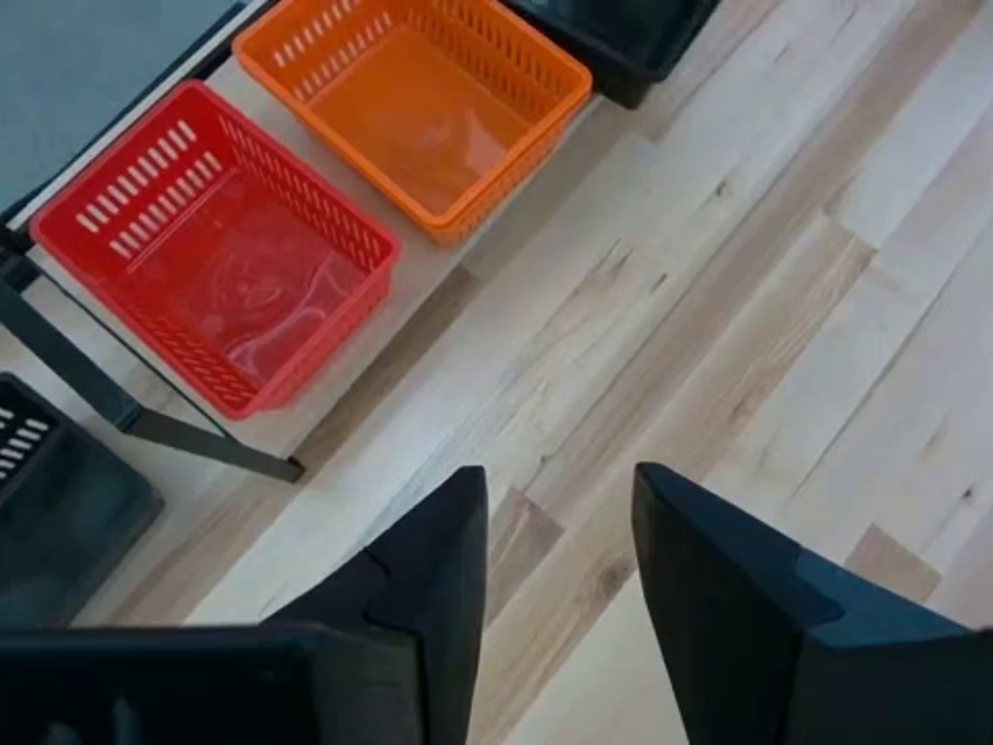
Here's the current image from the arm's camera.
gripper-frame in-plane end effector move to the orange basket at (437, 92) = left 4.7 cm, then up 8.1 cm
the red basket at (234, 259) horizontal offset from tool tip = left 16.0 cm
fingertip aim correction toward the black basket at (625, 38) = right 6.0 cm, then up 10.7 cm
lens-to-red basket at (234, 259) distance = 38.1 cm
